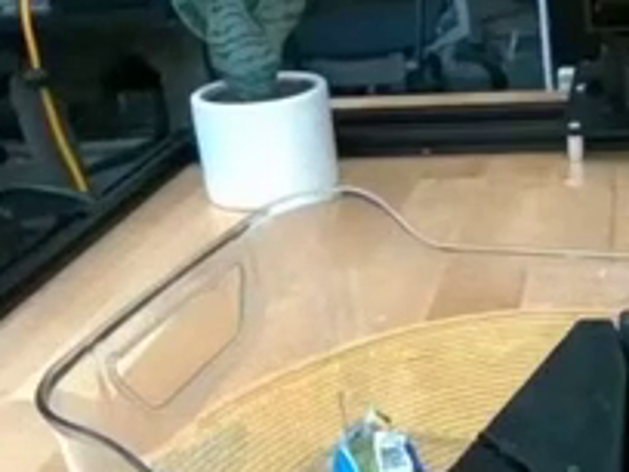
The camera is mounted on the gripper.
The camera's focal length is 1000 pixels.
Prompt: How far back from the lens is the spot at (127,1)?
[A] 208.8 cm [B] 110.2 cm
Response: A

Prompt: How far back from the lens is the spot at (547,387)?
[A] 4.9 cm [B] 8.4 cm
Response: B

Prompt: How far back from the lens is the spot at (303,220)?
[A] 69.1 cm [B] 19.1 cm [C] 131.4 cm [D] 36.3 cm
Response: A

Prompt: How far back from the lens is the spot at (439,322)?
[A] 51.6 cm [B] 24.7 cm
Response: A

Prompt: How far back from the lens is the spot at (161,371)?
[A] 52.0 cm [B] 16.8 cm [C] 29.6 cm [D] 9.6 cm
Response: A

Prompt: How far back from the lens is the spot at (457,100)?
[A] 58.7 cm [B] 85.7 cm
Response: B

